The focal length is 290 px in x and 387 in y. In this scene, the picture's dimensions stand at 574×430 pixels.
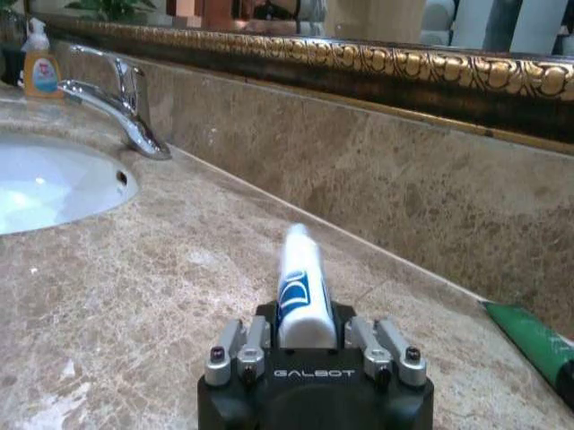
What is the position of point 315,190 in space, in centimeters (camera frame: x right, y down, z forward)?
(3.5, -3.2, 40.2)

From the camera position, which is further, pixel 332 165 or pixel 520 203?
pixel 332 165

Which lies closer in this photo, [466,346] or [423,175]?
[466,346]

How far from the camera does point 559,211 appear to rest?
0.238 m

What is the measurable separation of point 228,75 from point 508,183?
1.425 feet

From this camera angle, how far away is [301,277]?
0.691ft

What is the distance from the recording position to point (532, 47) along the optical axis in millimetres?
669

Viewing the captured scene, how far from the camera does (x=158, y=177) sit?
472mm

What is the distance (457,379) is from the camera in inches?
8.27

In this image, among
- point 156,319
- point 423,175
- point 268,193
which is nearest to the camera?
point 156,319

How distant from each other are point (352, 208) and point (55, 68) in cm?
95.1

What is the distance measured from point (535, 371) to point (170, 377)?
0.266m

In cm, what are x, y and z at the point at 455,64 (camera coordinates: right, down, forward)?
(15.5, -11.1, 27.2)

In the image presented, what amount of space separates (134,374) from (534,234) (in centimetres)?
32.1

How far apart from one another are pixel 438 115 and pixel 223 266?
24.5 centimetres

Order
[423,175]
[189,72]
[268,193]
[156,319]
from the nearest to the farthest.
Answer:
[156,319], [423,175], [268,193], [189,72]

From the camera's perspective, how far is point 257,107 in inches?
18.34

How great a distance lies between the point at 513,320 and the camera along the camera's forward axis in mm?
250

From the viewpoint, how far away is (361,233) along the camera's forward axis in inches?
14.23

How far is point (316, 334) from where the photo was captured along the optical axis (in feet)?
0.583

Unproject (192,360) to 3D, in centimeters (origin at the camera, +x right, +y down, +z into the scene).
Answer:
(-6.6, 7.0, 19.7)

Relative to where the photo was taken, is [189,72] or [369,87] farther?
[189,72]

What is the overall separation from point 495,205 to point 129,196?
0.434 metres
